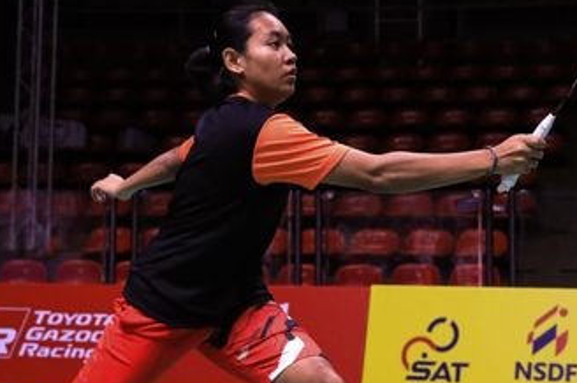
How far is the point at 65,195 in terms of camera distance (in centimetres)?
1283

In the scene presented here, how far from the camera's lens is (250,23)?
4.31 metres

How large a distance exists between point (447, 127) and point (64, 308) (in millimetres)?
7004

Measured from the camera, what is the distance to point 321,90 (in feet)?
61.0

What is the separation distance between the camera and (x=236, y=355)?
4.33 meters

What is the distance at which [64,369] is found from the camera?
1150 cm

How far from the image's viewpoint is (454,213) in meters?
11.8

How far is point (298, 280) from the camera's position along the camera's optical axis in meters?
11.9

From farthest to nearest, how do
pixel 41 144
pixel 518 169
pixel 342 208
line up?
pixel 41 144
pixel 342 208
pixel 518 169

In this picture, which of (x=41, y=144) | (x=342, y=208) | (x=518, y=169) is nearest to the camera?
(x=518, y=169)

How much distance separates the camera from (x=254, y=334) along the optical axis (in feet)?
14.1

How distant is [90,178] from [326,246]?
5620 mm

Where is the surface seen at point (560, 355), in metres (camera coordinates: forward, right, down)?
(10.36, 1.87, 1.13)

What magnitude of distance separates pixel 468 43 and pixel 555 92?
82.0 inches

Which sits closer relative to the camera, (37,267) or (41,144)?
(37,267)

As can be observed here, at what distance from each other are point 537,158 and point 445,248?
794cm

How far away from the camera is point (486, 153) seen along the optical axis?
3910mm

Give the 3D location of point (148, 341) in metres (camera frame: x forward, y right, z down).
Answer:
(4.28, -0.41, 0.44)

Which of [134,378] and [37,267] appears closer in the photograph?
[134,378]

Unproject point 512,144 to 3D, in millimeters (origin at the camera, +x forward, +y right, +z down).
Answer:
(3826, 570, -119)

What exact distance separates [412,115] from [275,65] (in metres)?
13.5

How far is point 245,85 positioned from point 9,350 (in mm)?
7950
